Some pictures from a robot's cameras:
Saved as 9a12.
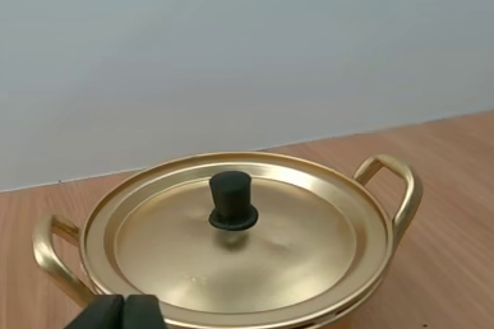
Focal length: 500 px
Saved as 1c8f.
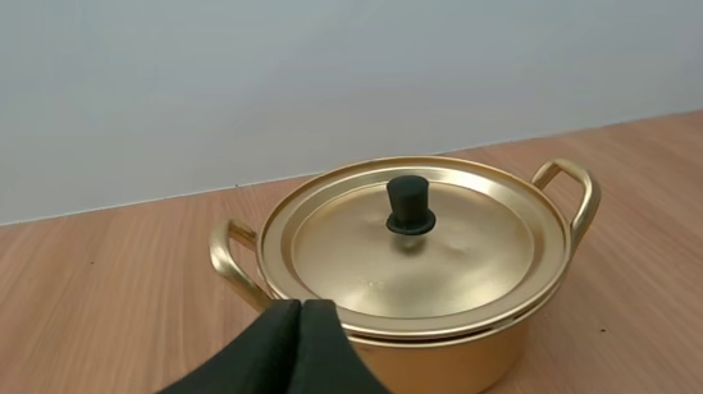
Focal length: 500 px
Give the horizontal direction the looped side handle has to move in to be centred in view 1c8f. right
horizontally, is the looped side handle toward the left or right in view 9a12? left
